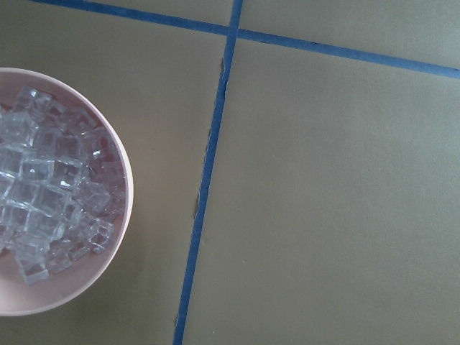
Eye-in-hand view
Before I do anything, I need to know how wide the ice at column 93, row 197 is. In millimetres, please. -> Around 30 mm
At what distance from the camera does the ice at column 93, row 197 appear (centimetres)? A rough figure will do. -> Around 32 cm
